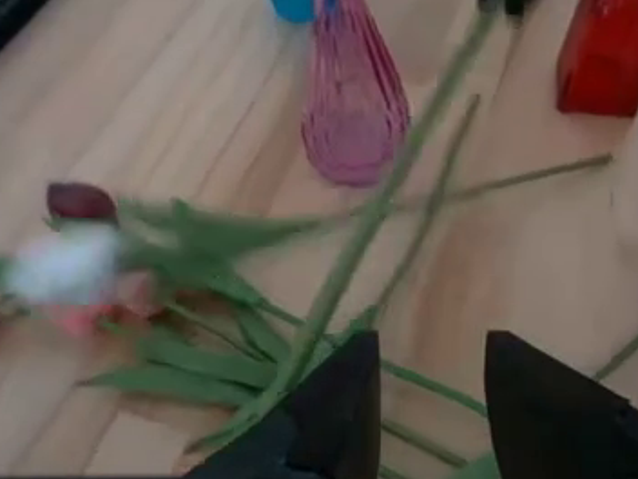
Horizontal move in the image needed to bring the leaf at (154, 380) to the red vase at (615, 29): right.
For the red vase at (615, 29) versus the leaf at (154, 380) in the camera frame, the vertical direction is up.
